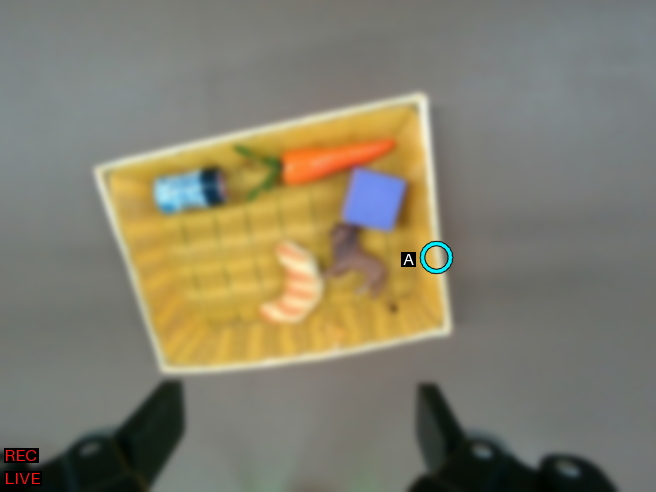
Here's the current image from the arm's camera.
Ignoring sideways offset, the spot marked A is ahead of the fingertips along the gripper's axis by 289 mm.
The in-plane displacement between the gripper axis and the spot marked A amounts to 133 mm to the right and 15 mm up.
